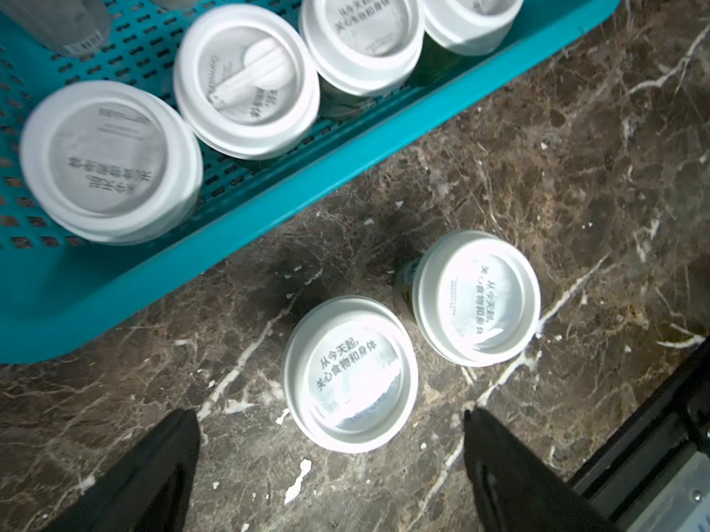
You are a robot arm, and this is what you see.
Suppose a robot must pull the cup, not push it, so it ends up further off-centre in the image. Which side of the cup should the gripper hold, right or left? right
To set a sponge in the opposite half of the image from the part of the turquoise basket @ (15, 289), should the robot put it in the left or right half? right
